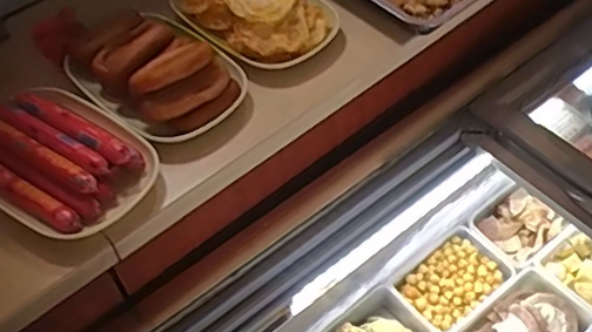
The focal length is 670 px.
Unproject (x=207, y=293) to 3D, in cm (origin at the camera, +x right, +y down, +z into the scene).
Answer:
(-9.7, 14.1, 73.8)

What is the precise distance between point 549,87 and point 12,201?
2.369ft

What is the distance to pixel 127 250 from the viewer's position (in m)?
0.67

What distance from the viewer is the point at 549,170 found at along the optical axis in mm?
909

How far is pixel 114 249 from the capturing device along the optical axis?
662 millimetres

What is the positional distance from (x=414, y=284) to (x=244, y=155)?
1.239 ft

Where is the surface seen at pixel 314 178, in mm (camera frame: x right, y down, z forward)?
(22, 16, 816)

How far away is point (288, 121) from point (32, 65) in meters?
0.32

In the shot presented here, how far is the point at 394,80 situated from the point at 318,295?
0.28 meters

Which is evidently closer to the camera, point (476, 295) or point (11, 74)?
point (11, 74)

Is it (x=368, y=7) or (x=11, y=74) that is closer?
(x=11, y=74)

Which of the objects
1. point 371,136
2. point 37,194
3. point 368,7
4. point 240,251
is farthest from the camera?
point 368,7

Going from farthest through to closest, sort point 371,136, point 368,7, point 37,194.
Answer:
point 368,7 > point 371,136 > point 37,194

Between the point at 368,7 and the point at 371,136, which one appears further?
the point at 368,7

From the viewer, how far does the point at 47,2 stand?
36.80 inches

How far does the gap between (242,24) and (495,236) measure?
517mm

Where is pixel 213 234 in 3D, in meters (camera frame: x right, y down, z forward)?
(-0.094, 0.078, 0.771)

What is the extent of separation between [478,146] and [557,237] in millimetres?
244

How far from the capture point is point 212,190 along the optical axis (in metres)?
0.71

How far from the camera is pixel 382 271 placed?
91.3 centimetres

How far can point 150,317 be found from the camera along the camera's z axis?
721 millimetres

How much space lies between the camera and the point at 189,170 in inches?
27.76

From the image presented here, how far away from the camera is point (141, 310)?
28.54 inches
